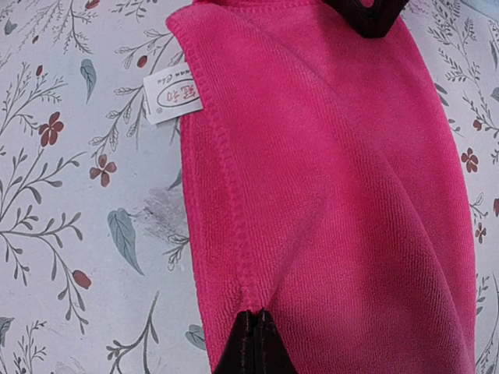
Should a planner that only sees the left half of the picture be able to grasp the white tag @ (172, 95)?
=> yes
Which image half, left or right, should the arm drop a lid in so it shares a side with the white tag @ (172, 95)?
=> left
